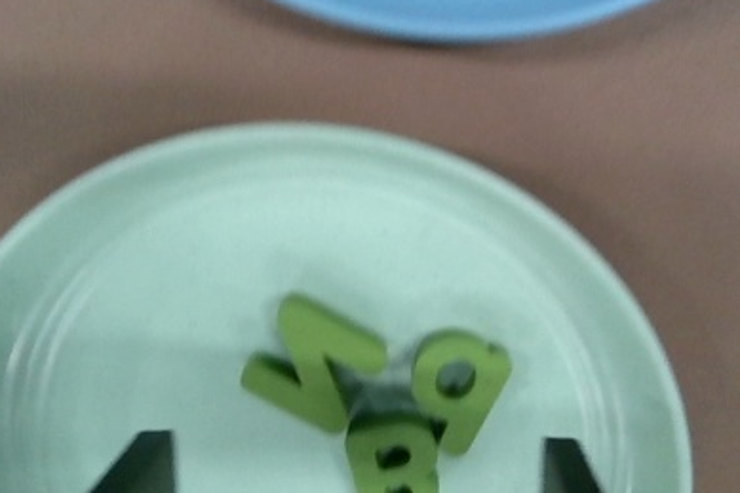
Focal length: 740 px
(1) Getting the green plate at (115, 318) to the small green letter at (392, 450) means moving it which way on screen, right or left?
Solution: right
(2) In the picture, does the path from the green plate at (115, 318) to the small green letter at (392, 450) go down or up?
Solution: down
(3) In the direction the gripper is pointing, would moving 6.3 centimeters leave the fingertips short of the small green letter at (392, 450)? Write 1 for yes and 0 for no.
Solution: 0
